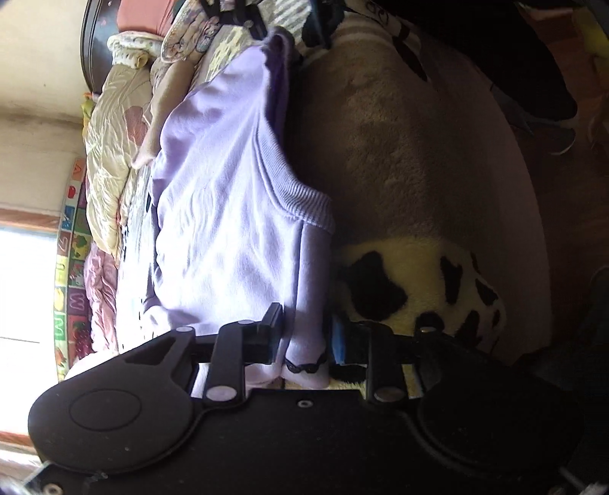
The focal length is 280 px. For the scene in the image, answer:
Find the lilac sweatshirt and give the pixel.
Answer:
(224, 213)

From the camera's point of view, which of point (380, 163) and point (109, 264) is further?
point (109, 264)

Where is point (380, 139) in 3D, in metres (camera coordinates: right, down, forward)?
(0.038, -0.054, 0.135)

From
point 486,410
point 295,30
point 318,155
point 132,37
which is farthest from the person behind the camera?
point 132,37

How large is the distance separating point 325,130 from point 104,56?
62.87 inches

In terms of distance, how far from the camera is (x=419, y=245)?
0.120 metres

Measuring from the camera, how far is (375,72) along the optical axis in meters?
0.142

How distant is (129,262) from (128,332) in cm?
21.3

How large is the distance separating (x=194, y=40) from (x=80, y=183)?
1.612m

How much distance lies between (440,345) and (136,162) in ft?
2.415

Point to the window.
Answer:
(23, 281)

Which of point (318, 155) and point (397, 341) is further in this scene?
point (318, 155)

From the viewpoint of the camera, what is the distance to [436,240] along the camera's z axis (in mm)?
118

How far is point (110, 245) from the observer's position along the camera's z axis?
1.070 m

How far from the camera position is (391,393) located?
2.35 inches

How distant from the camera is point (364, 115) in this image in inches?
5.57

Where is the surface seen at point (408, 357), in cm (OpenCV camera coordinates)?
(3.3, 3.6, 8.3)

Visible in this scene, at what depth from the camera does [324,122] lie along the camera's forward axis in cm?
15.9

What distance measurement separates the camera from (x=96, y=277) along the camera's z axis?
45.79 inches
